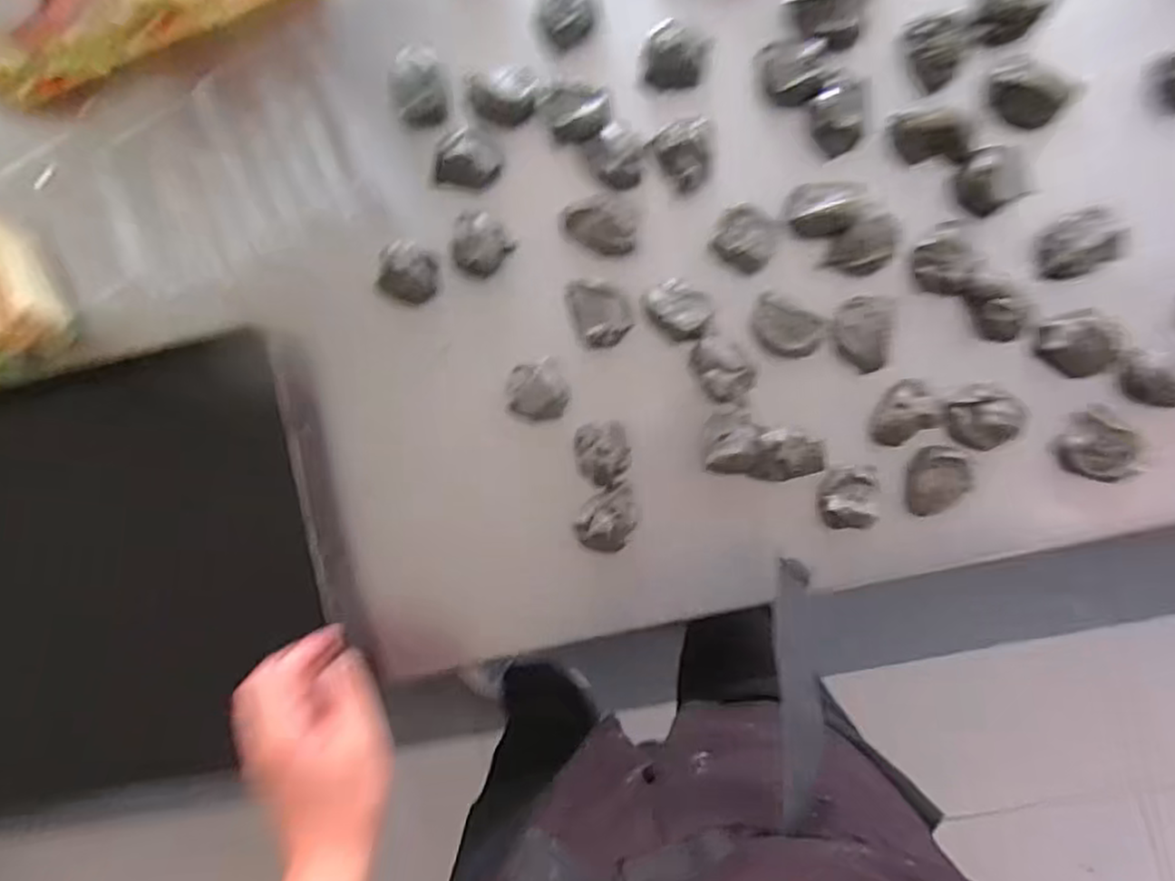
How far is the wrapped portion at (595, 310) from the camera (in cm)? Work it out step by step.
Opposite edges: (569, 314), (633, 314)
Actual size ≈ 5.2 cm
Size in pixels = 633 - 569 = 64 px
Focal length ≈ 720 px
Distance from the camera = focal length · actual size / size in pixels = 720 · 5.2 / 64 = 58.5 cm
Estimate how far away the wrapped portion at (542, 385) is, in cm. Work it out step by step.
Opposite edges: (505, 391), (570, 391)
Actual size ≈ 5.3 cm
Size in pixels = 570 - 505 = 65 px
Distance from the camera = focal length · actual size / size in pixels = 720 · 5.3 / 65 = 58.7 cm
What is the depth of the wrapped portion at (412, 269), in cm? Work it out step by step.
Opposite edges: (408, 241), (408, 304)
Actual size ≈ 5.3 cm
Size in pixels = 304 - 241 = 63 px
Distance from the camera = focal length · actual size / size in pixels = 720 · 5.3 / 63 = 60.6 cm
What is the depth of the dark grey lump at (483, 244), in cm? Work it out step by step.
Opposite edges: (457, 218), (505, 259)
Actual size ≈ 5.3 cm
Size in pixels = √((505 - 457)² + (259 - 218)²) = 63 px
Distance from the camera = focal length · actual size / size in pixels = 720 · 5.3 / 63 = 60.6 cm
